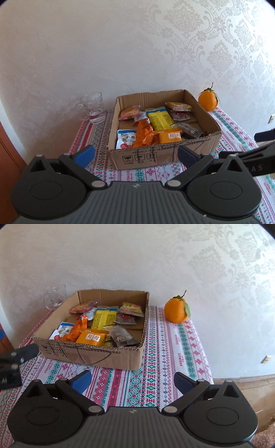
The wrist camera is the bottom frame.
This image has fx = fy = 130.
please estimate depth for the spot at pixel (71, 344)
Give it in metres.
I'd estimate 0.215 metres.
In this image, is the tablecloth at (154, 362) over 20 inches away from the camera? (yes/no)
no
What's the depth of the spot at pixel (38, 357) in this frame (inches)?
Around 10.6 inches.
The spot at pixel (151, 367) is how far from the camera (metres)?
Its depth is about 0.272 metres.
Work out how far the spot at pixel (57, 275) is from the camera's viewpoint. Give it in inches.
I'd say 15.7 inches.
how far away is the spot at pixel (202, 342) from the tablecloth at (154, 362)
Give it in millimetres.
~398 millimetres
